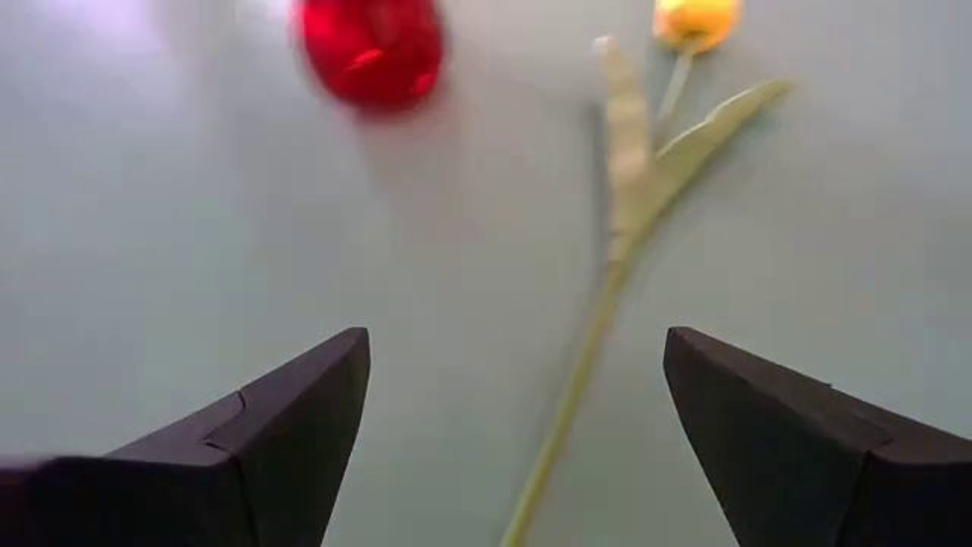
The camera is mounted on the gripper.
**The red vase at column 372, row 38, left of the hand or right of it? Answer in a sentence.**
To bring the tool in line with the red vase at column 372, row 38, nudge it left.

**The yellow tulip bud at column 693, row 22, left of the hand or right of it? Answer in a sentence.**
To bring the tool in line with the yellow tulip bud at column 693, row 22, nudge it right.

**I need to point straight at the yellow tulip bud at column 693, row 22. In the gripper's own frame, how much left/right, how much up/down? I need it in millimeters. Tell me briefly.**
It's 83 mm to the right and 83 mm up.

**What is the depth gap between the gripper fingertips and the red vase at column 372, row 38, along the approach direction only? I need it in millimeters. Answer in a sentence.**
For the fingertips to be even with the red vase at column 372, row 38, the arm must advance 136 mm.

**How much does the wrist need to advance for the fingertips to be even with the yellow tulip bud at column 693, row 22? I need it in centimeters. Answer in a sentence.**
The forward distance from the fingertips along the gripper's pointing direction to the yellow tulip bud at column 693, row 22 is 14.8 cm.

